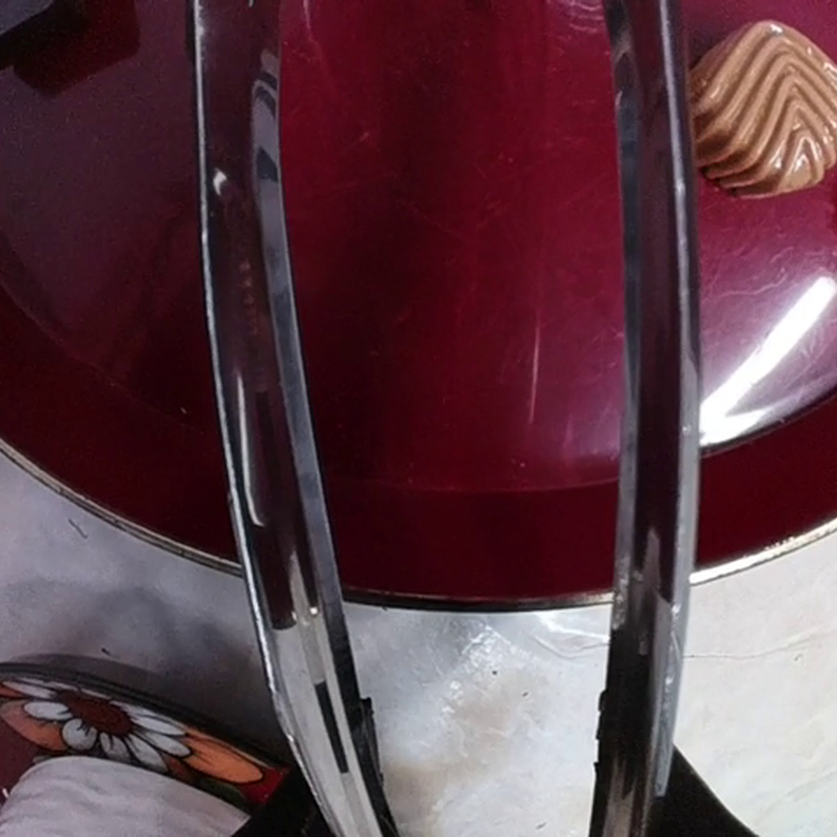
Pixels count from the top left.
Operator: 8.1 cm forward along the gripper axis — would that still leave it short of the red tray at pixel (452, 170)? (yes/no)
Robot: No
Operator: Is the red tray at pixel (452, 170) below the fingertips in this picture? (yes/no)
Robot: No
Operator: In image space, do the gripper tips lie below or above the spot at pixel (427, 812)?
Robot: Above
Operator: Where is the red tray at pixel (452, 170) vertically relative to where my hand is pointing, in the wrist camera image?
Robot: 8.2 cm up
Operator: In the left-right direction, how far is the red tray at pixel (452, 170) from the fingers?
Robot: 0.5 cm to the left
